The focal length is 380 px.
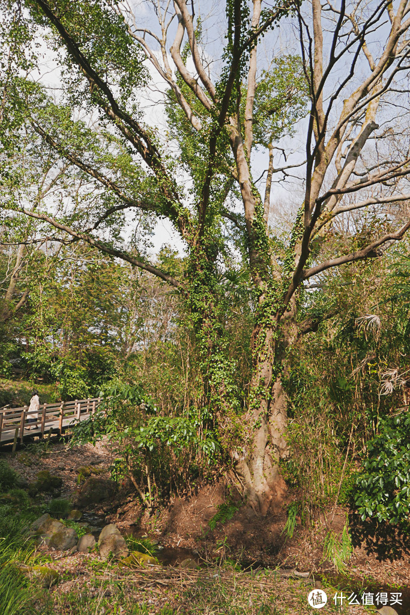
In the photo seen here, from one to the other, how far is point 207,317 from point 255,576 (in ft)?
13.9

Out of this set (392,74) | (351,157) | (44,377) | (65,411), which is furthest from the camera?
(44,377)

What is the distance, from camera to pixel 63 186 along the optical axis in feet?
47.9

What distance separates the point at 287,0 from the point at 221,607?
7.00 m

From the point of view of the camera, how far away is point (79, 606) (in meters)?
3.08

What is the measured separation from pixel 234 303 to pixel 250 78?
4.66m

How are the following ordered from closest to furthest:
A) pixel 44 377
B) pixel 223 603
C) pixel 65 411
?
pixel 223 603, pixel 65 411, pixel 44 377

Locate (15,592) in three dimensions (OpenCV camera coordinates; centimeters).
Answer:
(-154, 232, 310)

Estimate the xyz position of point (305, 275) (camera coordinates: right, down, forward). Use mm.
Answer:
(1635, -524, 6215)

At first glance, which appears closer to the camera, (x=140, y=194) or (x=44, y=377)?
(x=140, y=194)

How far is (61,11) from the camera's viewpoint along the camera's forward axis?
6637 millimetres

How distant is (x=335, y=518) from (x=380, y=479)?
111 centimetres

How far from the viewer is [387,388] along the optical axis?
489cm

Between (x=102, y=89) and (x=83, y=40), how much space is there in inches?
50.7

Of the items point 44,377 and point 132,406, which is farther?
point 44,377

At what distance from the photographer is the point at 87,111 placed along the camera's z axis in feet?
29.8

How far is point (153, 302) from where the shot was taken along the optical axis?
1092 cm

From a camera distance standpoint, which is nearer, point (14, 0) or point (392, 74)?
point (392, 74)

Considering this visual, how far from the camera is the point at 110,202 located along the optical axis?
9789mm

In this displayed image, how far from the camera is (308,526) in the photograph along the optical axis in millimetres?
5348

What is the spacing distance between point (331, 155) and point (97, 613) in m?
7.09

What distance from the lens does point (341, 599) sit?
3725 mm

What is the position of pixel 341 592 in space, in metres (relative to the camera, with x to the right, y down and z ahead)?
(1.37, 2.87, 3.84)
